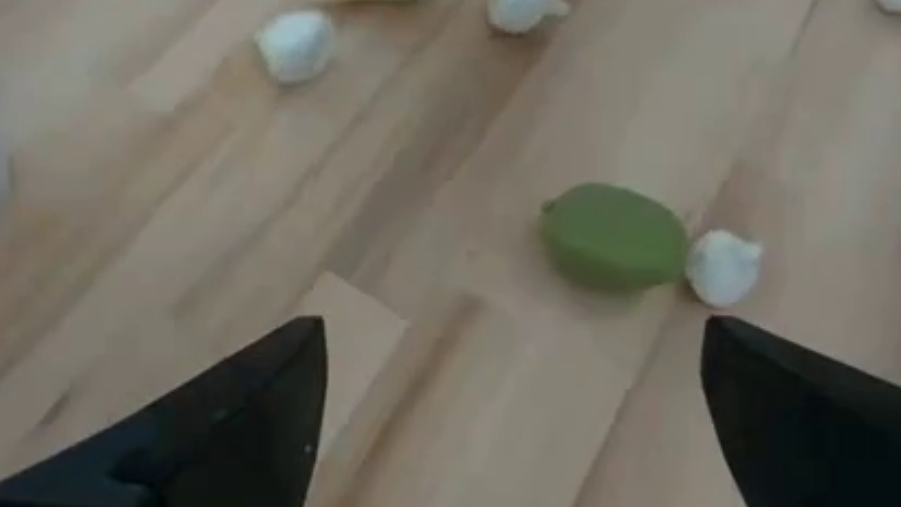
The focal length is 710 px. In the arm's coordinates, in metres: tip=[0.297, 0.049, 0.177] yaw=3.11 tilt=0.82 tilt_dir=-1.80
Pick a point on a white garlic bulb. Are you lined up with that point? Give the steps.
White garlic bulb: pixel (523, 3)
Going straight down, the gripper lands at: (388, 484)
Gap right in the picture: about 0.051 m
Gap up in the picture: about 0.214 m
Picture right, in the arm's axes = (cos(yaw), sin(yaw)) = (cos(3.11), sin(3.11)) = (-1.000, 0.032)
Picture up, in the arm's axes = (-sin(yaw), cos(yaw)) = (-0.032, -1.000)
Move = gap right * picture right + gap up * picture up = 0.051 * (-1.000, 0.032) + 0.214 * (-0.032, -1.000) = (-0.058, -0.212) m
Target = tip + move = (0.297, 0.049) + (-0.058, -0.212) = (0.239, -0.163) m
Length of the move = sqrt((-0.058)^2 + (-0.212)^2) = 0.220 m
Lined up (within 0.02 m)? 0.220 >= 0.02, so no
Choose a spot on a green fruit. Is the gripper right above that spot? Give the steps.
Green fruit: pixel (614, 236)
Going straight down, the gripper lands at: (388, 484)
Gap right in the picture: about 0.081 m
Gap up in the picture: about 0.091 m
Picture right, in the arm's axes = (cos(yaw), sin(yaw)) = (cos(3.11), sin(3.11)) = (-1.000, 0.032)
Picture up, in the arm's axes = (-sin(yaw), cos(yaw)) = (-0.032, -1.000)
Move = gap right * picture right + gap up * picture up = 0.081 * (-1.000, 0.032) + 0.091 * (-0.032, -1.000) = (-0.084, -0.088) m
Target = tip + move = (0.297, 0.049) + (-0.084, -0.088) = (0.213, -0.039) m
Length of the move = sqrt((-0.084)^2 + (-0.088)^2) = 0.122 m
Lined up (within 0.02 m)? 0.122 >= 0.02, so no
